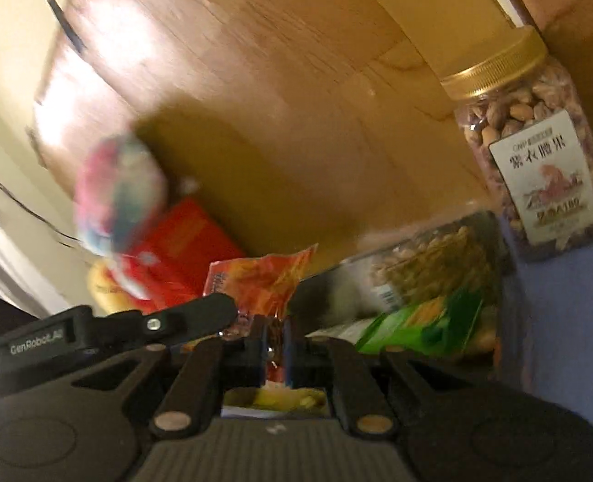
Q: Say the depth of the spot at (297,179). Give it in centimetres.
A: 39.8
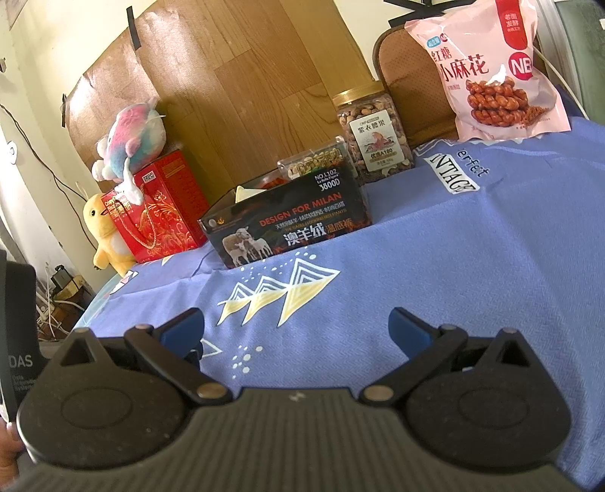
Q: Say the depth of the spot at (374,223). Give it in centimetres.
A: 31.9
